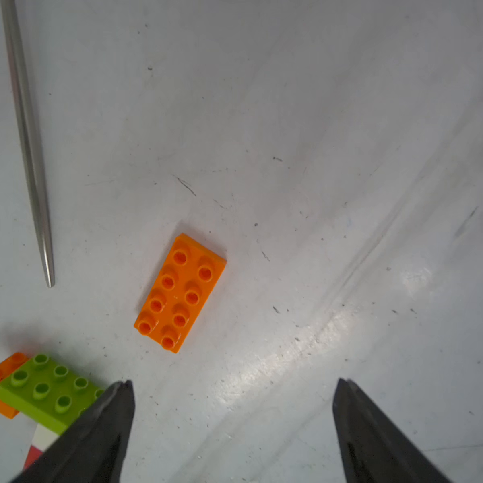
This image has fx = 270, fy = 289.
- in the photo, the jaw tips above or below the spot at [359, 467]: above
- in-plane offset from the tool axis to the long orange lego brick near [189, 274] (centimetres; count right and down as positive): -2.8, -0.2
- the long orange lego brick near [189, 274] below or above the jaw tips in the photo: above
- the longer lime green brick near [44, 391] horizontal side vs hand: left
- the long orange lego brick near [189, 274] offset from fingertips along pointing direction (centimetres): 6.9
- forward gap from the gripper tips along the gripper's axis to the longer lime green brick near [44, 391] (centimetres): 5.4
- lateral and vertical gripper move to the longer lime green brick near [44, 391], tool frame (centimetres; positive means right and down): -12.5, 7.3
